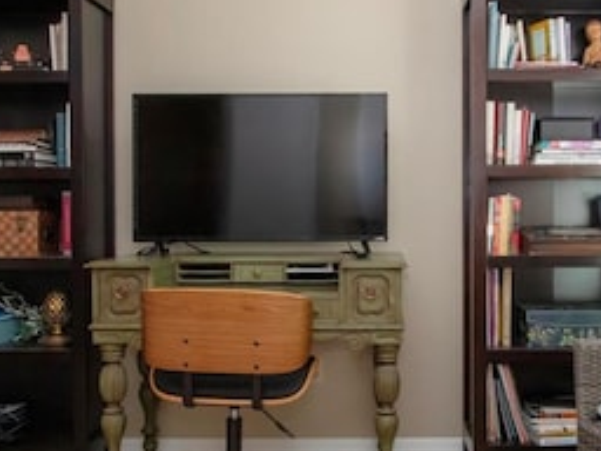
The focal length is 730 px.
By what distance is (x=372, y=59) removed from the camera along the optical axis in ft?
10.1

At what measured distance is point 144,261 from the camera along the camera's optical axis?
2748 mm

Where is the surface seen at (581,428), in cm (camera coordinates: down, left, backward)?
(56, -78, -193)

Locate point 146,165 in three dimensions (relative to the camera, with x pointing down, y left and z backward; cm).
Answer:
(-24, 61, -302)

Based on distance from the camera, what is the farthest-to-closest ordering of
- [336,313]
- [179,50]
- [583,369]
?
[179,50], [336,313], [583,369]

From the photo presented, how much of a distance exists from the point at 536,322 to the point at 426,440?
2.43ft

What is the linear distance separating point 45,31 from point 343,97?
1.34 m

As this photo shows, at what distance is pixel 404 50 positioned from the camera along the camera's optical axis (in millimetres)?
3073

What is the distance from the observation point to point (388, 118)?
306cm

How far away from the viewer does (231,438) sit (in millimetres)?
2462

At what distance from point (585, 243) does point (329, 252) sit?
102cm

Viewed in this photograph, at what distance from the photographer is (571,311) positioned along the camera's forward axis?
2709mm

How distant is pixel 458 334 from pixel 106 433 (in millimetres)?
1455

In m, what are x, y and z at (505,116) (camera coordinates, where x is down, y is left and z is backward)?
(-0.42, -0.80, -2.75)

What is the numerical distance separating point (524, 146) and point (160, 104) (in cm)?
147

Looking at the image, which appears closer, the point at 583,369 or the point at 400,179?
the point at 583,369

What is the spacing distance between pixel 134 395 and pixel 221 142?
1.17m

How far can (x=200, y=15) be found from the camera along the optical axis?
10.4 ft

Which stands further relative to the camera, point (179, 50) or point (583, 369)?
point (179, 50)

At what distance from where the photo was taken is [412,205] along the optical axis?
3.09m

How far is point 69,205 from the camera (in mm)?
2919

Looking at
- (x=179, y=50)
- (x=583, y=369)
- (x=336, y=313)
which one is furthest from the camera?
(x=179, y=50)

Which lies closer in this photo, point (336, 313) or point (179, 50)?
point (336, 313)
